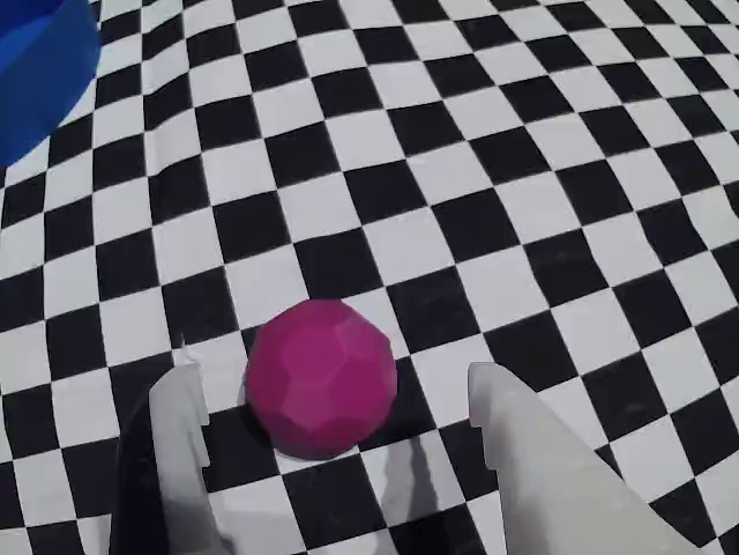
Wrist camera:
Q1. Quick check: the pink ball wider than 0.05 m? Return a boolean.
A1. False

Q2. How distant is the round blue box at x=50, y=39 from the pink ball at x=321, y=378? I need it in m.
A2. ~0.153 m.

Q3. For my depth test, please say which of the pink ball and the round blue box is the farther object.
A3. The round blue box.

